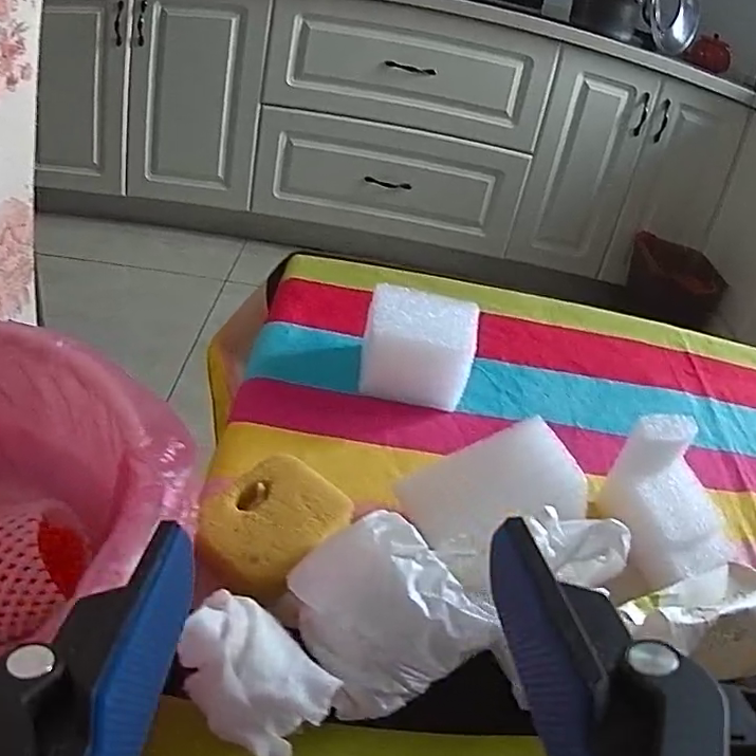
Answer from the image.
### Were the photo printed and hung upside down on a wall, which of the white tissue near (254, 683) or the block near (419, 339) would be seen nearer the ceiling?
the white tissue

### To centre the white tissue in the shot, which way should the camera pan, right or left?
left

### Would sliding the block near (419, 339) leftward in the image start closing the horizontal gap to the white tissue?
yes

### Pulled directly away from the camera, would the white tissue lead the way ahead of the block near (419, 339)?
no

